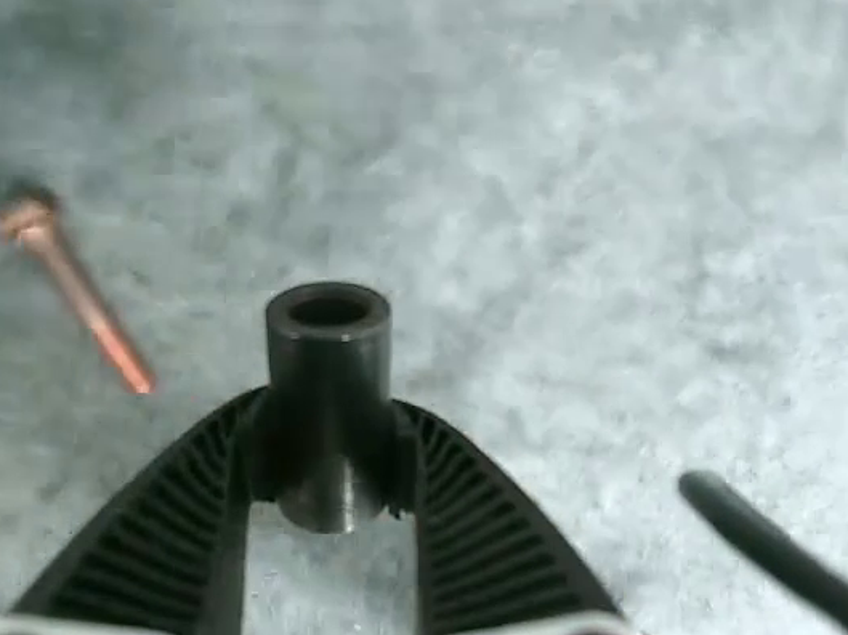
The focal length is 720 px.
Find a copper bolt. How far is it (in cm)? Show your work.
Pixel: (28, 220)
Edges: (13, 202), (140, 355)
Size in the image = √((140 - 13)² + (355 - 202)²) = 199 px
Actual size ≈ 6.2 cm
Depth = focal length · actual size / size in the image = 720 · 6.2 / 199 = 22.4 cm
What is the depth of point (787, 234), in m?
0.219
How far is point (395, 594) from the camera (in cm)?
26.6
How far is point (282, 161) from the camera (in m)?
0.217
